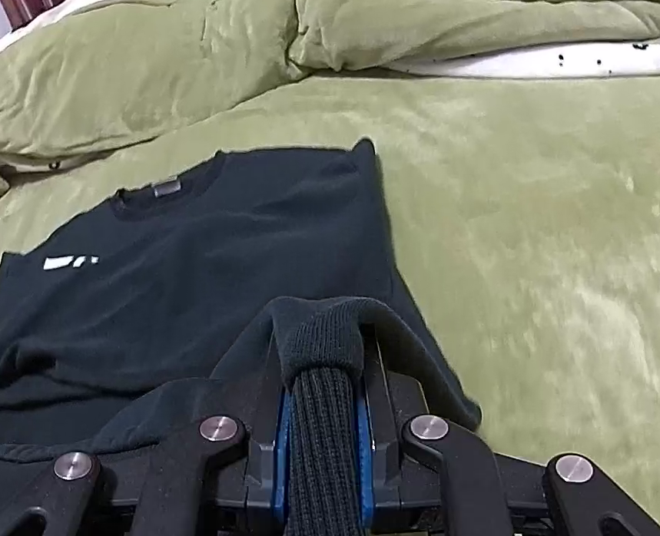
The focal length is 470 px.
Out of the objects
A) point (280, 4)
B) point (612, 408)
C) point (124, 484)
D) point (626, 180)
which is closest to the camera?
point (124, 484)

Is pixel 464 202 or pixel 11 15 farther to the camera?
pixel 11 15

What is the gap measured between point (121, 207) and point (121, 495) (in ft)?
1.886

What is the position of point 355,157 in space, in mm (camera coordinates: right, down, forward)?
(27, -116, 492)

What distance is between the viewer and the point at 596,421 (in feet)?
0.843

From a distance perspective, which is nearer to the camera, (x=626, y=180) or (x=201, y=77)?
(x=626, y=180)

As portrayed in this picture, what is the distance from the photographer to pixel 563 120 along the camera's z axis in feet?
1.549

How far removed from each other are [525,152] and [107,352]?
1.490 feet

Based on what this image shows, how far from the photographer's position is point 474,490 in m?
0.068

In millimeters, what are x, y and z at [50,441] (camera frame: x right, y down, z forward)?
(-236, 155, 335)

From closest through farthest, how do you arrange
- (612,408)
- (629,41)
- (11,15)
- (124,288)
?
1. (612,408)
2. (124,288)
3. (629,41)
4. (11,15)

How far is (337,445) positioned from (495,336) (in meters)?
0.265

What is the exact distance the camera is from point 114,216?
22.70 inches

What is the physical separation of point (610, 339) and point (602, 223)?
0.392 feet

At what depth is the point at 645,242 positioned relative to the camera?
331mm

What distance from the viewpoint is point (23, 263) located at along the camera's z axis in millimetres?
545

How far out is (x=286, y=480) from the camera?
3.12 inches

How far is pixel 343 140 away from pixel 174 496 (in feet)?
1.760

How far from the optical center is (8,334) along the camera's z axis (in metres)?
0.412

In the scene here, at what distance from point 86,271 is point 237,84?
1.290ft

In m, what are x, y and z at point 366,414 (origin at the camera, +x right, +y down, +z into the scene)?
(0.007, 0.030, 0.094)

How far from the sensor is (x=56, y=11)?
0.810 metres

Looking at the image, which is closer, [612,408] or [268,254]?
[612,408]
